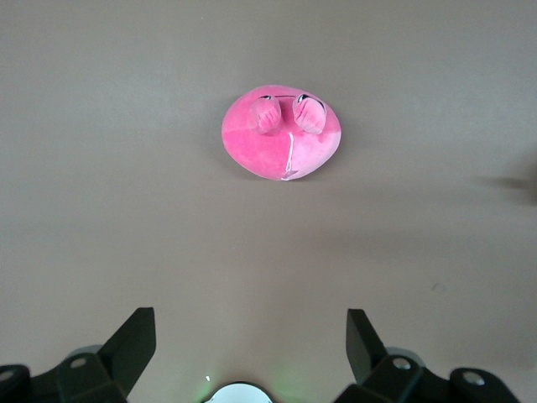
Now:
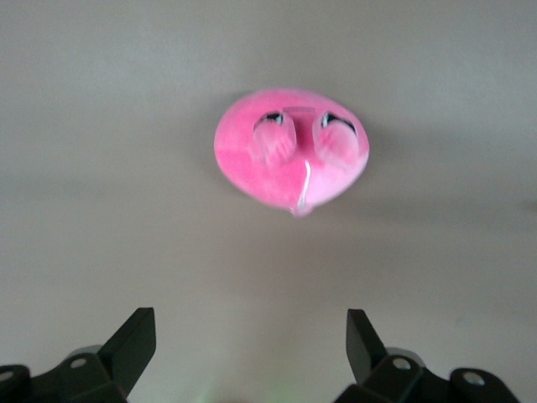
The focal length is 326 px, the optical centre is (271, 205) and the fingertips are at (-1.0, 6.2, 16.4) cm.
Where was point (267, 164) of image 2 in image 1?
[260, 129]
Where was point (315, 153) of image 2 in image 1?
[295, 123]
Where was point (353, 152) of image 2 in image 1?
[322, 118]
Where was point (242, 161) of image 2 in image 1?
[242, 138]
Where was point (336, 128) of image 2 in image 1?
[308, 101]
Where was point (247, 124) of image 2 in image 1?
[246, 109]
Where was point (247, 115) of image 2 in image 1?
[246, 103]
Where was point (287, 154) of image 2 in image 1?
[274, 120]
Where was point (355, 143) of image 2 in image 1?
[323, 113]
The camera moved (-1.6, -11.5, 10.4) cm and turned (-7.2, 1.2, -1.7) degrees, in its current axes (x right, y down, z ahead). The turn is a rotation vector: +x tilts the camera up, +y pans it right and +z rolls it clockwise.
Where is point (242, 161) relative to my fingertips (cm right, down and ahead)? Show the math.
In image 1: (242, 138)
Lens distortion: small
Without the rotation = (242, 138) rotated by (7.2, -1.2, 1.7) degrees = (237, 93)
Parallax in y = 93 - 161 = -68 px
Pixels from centre = 93 - 205 = -112 px
Depth = (focal length * move down - pixels from centre * move ahead) / parallax = (326 * (-11.5) - (-112) * 10.4) / (-68) = (-3749 - (-1164.8)) / (-68) = -2584.2 / (-68) = 38.0 cm
Right of the camera = (x - centre x) * depth / focal length = (242 - 271) * 38.0 / 326 = -3.4 cm
Down from the camera = (y - centre y) * depth / focal length = (161 - 205) * 38.0 / 326 = -5.1 cm
Offset = (right, down, depth) - fingertips = (-3.4, -5.1, 38.0) - (-1.0, 6.2, 16.4) = (-2.4, -11.3, 21.6) cm
Between the fingers? no
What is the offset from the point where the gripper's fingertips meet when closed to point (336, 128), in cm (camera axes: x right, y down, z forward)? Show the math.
In image 1: (308, 101)
Lens distortion: small
Without the rotation = (308, 101) rotated by (7.2, -1.2, 1.7) degrees = (307, 55)
Parallax in y = 55 - 128 = -73 px
Pixels from centre = 55 - 205 = -150 px
Depth = (focal length * move down - pixels from centre * move ahead) / parallax = (326 * (-11.5) - (-150) * 10.4) / (-73) = (-3749 - (-1560)) / (-73) = -2189 / (-73) = 30.0 cm
Right of the camera = (x - centre x) * depth / focal length = (336 - 271) * 30.0 / 326 = 6.0 cm
Down from the camera = (y - centre y) * depth / focal length = (128 - 205) * 30.0 / 326 = -7.1 cm
Offset = (right, down, depth) - fingertips = (6.0, -7.1, 30.0) - (-1.0, 6.2, 16.4) = (7.0, -13.3, 13.6) cm
Between the fingers? no
